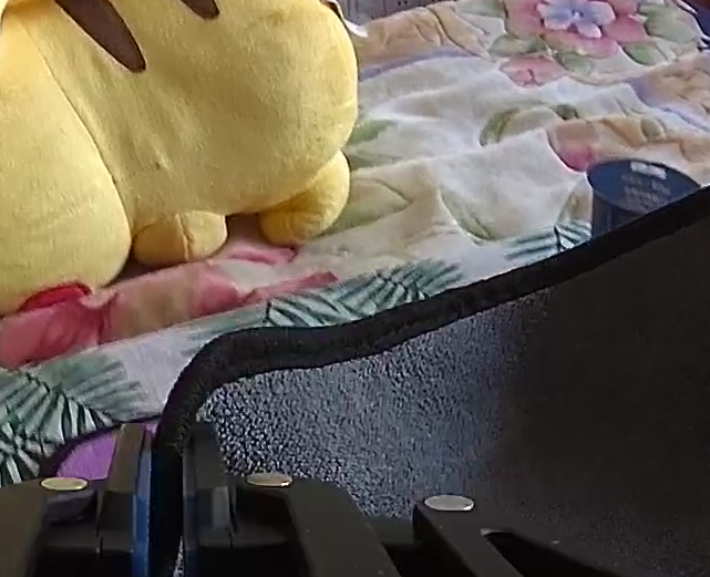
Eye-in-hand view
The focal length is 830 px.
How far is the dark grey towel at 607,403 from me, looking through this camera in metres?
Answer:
0.218
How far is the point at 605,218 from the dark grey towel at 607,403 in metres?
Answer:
0.230
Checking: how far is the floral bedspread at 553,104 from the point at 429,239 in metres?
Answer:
0.274
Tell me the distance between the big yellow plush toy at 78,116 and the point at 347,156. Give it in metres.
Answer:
0.247
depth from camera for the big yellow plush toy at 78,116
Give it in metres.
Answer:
0.460
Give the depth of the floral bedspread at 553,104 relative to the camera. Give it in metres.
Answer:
0.744
